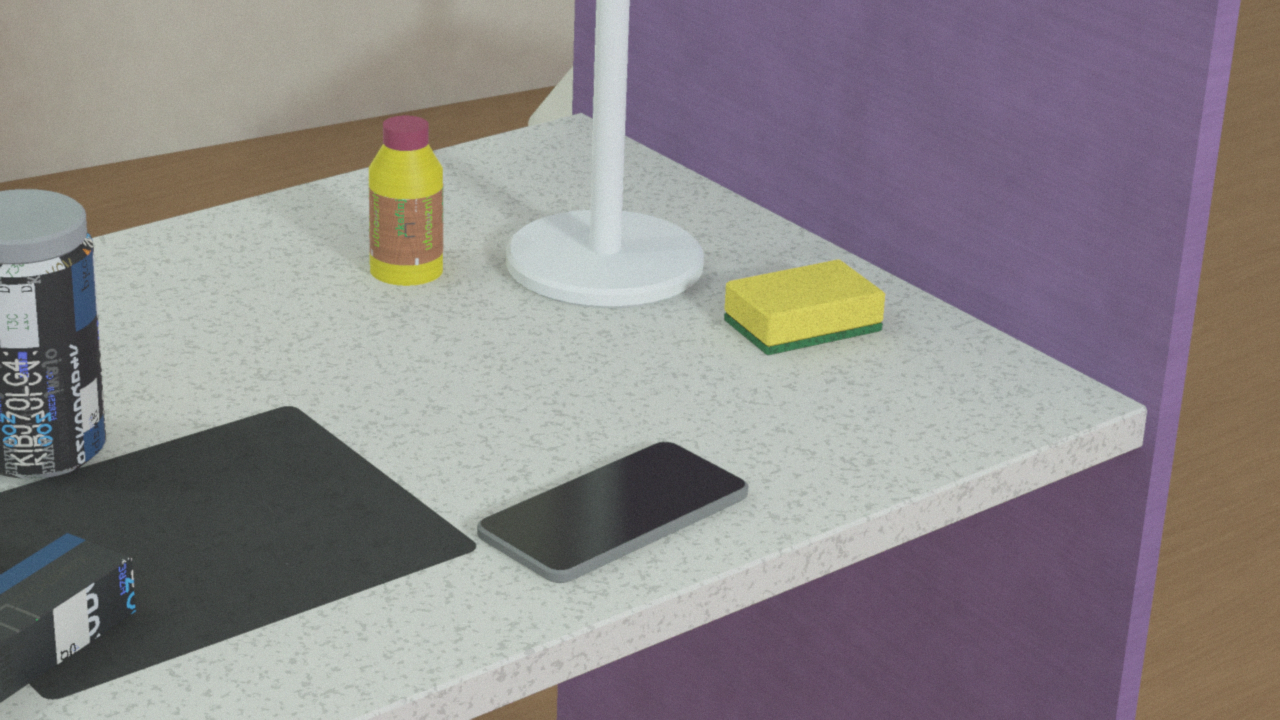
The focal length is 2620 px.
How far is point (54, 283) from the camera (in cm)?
145.2
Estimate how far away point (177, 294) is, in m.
1.73
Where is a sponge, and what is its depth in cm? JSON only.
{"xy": [804, 306], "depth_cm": 168.0}
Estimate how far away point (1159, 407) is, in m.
1.63
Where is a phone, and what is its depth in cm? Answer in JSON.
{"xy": [611, 511], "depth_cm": 148.2}
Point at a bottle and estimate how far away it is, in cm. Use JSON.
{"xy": [406, 206], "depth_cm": 172.7}
